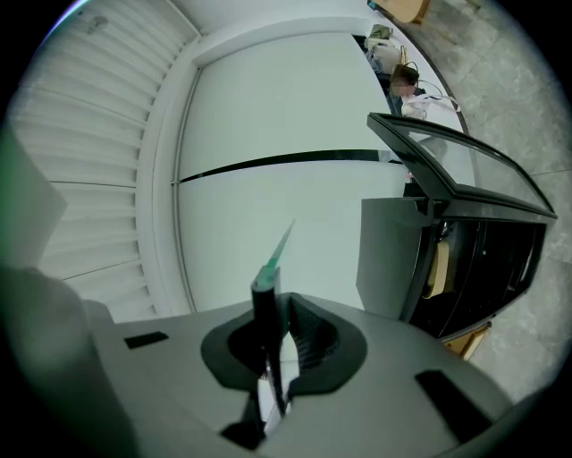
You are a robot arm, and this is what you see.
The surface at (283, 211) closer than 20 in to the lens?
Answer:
No
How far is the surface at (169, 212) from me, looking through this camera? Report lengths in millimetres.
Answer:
1102 mm
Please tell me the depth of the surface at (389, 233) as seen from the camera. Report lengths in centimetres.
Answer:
27.5 cm
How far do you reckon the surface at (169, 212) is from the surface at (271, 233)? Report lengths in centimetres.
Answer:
111.3 cm
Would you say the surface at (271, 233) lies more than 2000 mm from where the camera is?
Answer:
No
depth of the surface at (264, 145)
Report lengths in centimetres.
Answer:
88.9 cm
